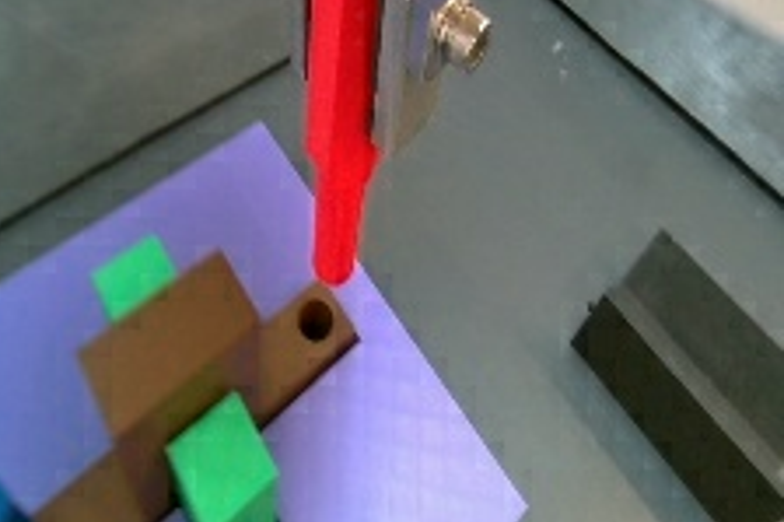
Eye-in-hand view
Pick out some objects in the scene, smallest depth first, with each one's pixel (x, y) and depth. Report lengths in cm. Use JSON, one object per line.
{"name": "brown block", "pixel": [173, 359], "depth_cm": 19.6}
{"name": "green block", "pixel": [145, 268], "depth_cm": 24.1}
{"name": "brown block", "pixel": [313, 331], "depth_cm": 30.6}

